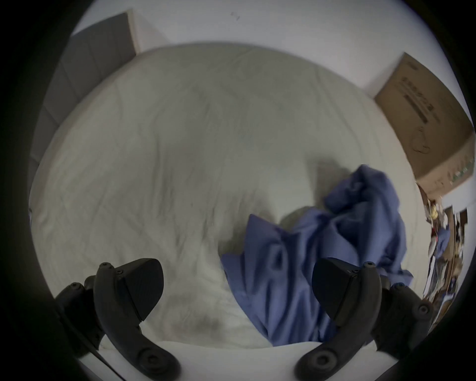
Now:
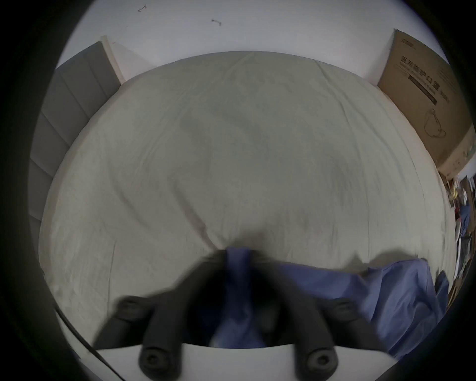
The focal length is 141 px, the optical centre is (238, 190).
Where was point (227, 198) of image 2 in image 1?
[216, 134]
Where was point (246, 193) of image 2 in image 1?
[228, 134]
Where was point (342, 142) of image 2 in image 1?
[308, 122]
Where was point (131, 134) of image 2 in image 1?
[150, 91]
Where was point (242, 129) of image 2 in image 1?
[235, 100]
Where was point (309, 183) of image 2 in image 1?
[272, 137]
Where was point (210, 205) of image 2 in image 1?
[204, 137]
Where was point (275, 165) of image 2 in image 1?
[251, 123]
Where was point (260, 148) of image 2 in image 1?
[244, 113]
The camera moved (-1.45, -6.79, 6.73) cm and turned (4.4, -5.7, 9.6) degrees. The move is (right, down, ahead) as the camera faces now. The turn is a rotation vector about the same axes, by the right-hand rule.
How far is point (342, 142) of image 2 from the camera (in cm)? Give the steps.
Same point in image 1: (308, 122)
Lens distortion: too large to triangulate
Estimated depth: about 16.0 cm
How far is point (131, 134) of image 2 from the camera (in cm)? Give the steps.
Same point in image 1: (150, 91)
Lens distortion: too large to triangulate
Estimated depth: about 19.1 cm
